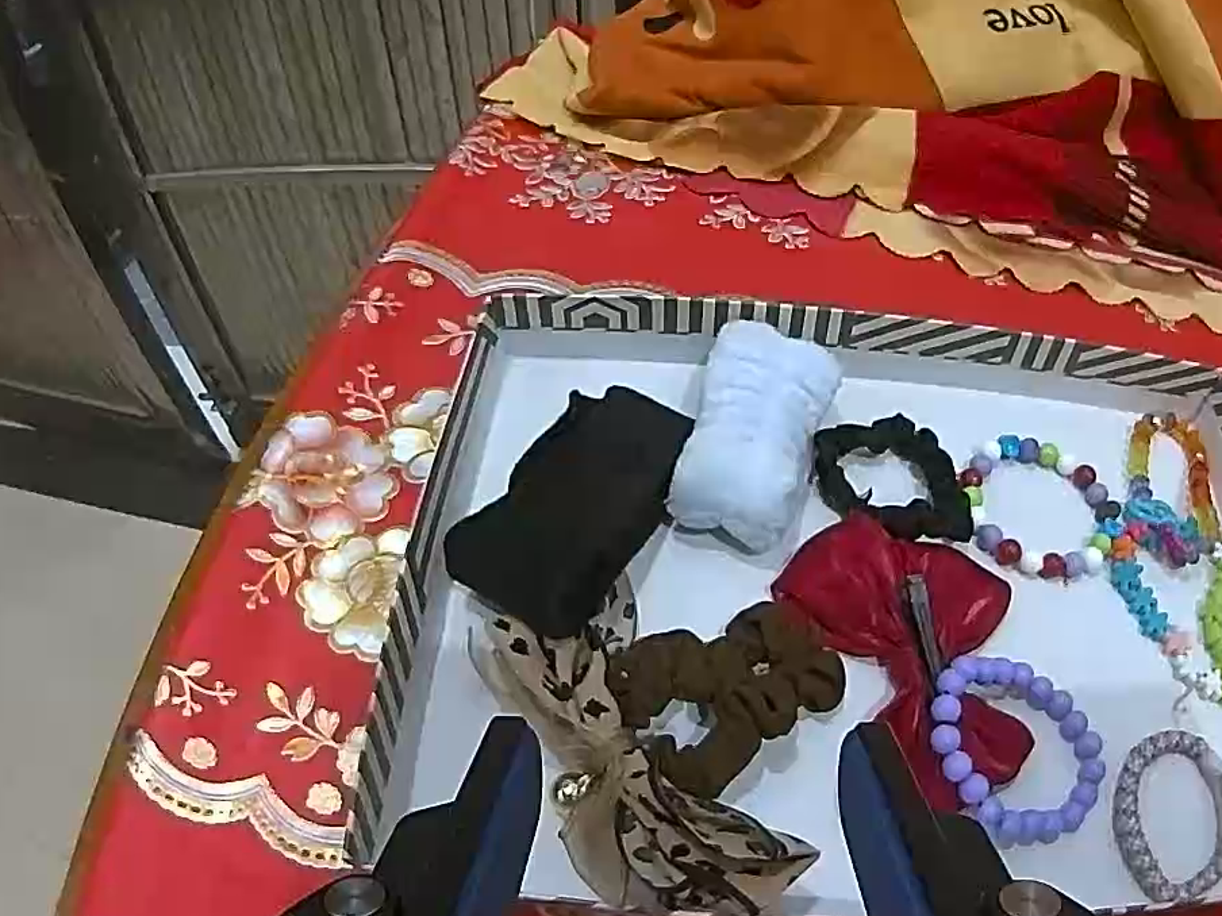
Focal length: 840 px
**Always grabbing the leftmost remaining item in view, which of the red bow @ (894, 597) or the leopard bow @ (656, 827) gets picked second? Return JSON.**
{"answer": "the red bow"}

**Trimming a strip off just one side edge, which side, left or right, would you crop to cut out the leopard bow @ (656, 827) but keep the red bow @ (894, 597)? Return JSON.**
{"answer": "left"}

